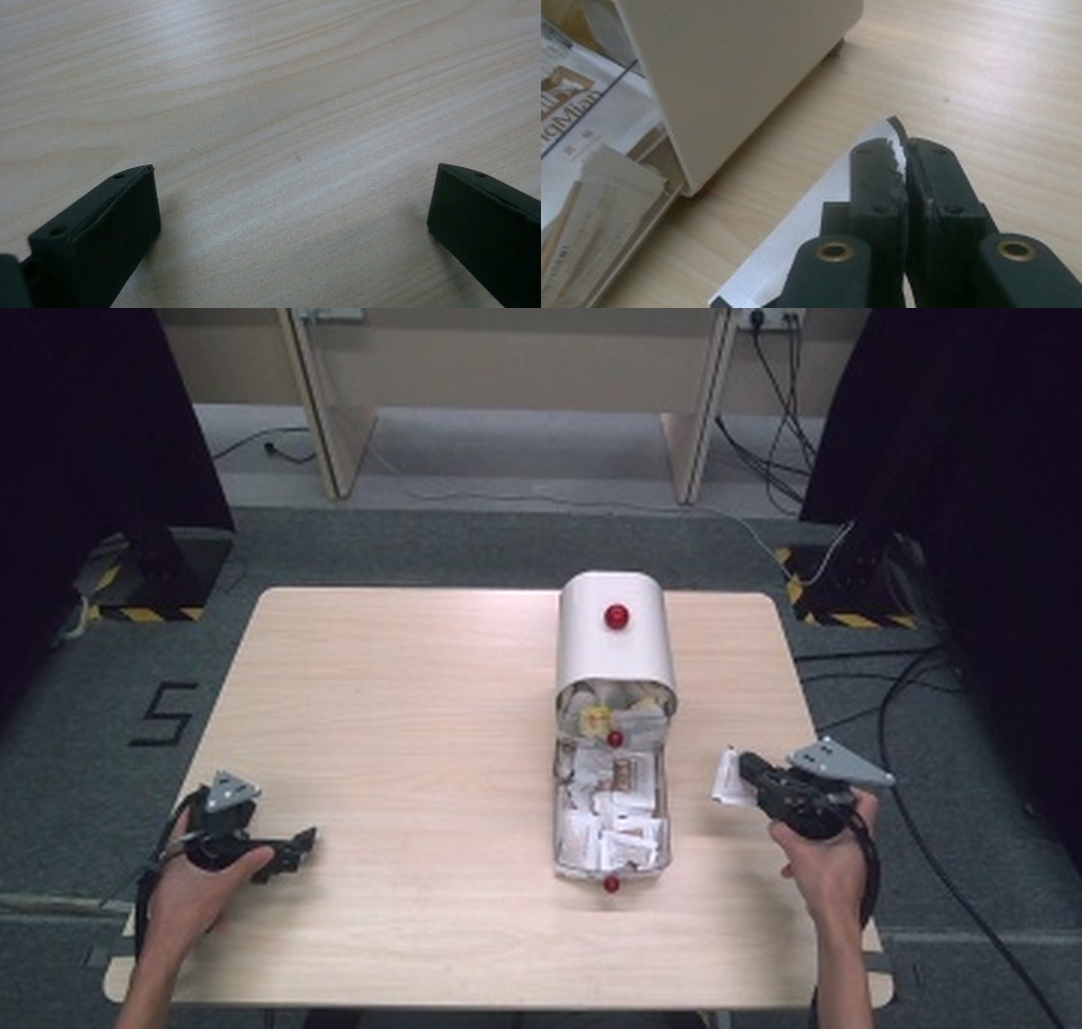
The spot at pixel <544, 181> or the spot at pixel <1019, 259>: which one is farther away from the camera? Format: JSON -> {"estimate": "spot at pixel <544, 181>"}
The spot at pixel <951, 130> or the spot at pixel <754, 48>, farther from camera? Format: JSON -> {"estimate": "spot at pixel <951, 130>"}
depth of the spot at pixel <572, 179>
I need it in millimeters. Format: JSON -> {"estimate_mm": 153}
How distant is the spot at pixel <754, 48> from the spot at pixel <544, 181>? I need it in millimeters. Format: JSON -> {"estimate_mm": 88}
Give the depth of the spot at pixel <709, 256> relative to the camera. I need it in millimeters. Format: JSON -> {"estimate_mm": 191}
